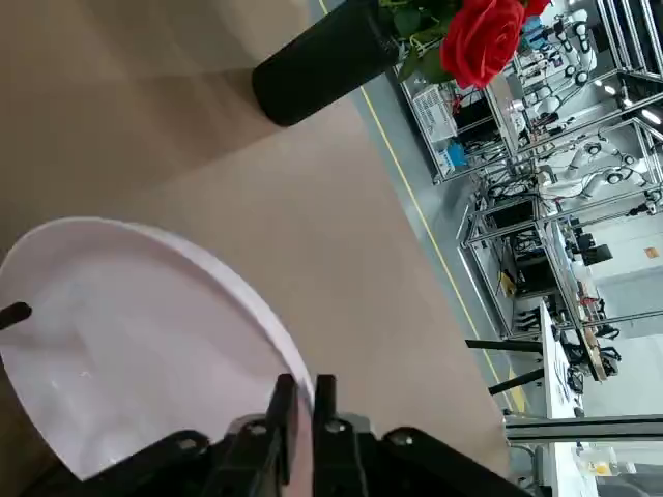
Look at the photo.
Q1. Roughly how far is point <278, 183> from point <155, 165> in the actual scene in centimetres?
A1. 18.0 cm.

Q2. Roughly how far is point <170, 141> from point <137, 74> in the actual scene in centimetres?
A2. 7.2 cm.

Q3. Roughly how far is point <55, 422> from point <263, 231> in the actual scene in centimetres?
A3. 30.6 cm.

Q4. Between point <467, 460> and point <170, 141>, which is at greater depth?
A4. Point <170, 141>.

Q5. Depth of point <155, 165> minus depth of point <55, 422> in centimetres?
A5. 17.7 cm.

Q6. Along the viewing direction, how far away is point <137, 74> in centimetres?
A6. 39.8 cm.

